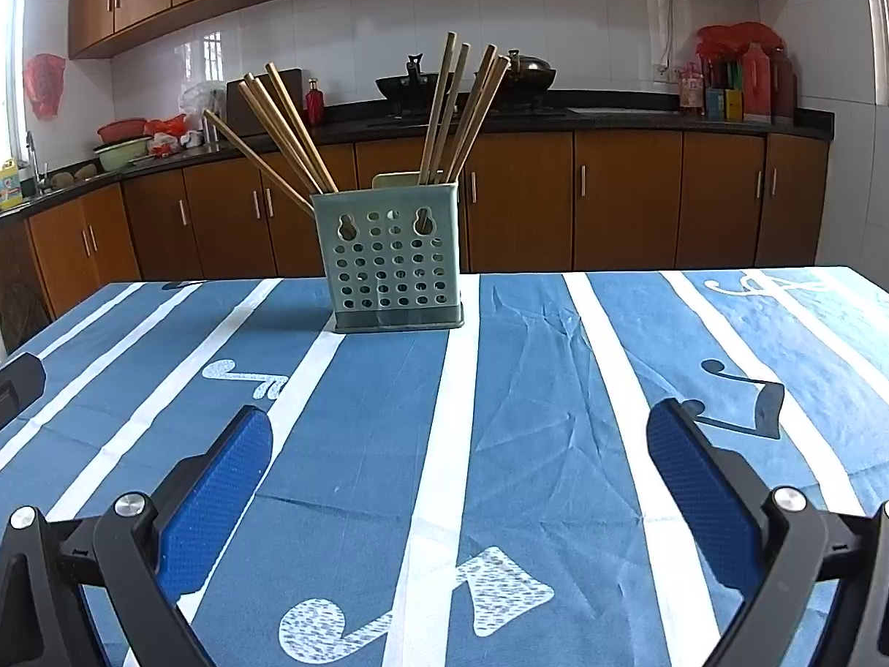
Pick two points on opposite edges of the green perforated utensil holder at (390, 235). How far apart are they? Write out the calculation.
True span ≈ 12.6 cm
Edges: (322, 255), (458, 248)
Span in the image = sqrt((458 - 322)^2 + (255 - 248)^2) = 136 px
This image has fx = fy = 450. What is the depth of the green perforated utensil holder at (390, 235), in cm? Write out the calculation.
Distance from the camera = focal length * true span / span in the image = 450 * 12.6 / 136 = 41.7 cm
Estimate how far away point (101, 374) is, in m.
0.353
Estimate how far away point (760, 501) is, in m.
0.063
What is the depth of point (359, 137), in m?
1.467
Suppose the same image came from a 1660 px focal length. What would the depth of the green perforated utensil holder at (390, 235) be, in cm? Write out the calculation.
Distance from the camera = focal length * true span / span in the image = 1660 * 12.6 / 136 = 153.8 cm
